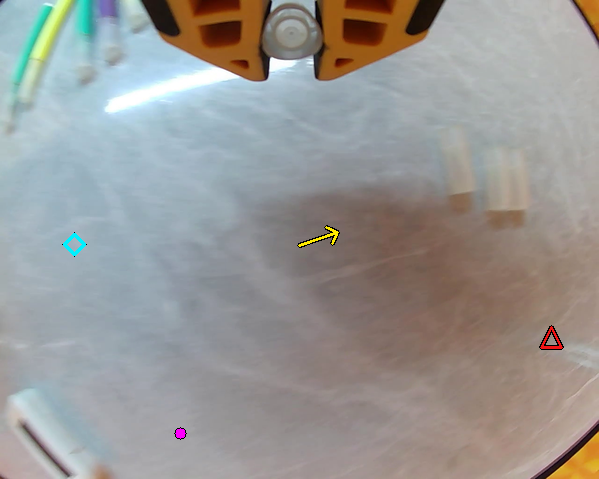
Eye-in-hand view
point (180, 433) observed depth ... 6 in
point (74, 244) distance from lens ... 6 in
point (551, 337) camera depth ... 6 in
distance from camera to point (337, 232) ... 6 in
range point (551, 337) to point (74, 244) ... 13 in
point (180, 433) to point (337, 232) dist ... 6 in
